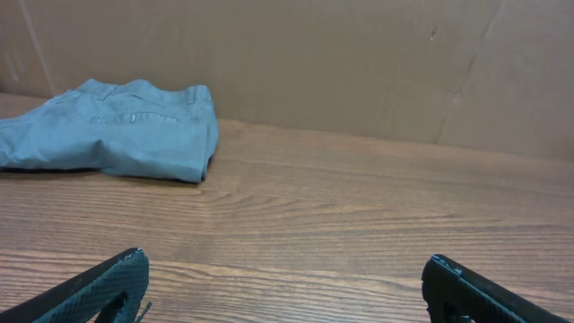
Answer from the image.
gripper lateral delta to the denim at (132, 129): Left by 0.23 m
axial distance tip to the denim at (132, 129): 0.33 m
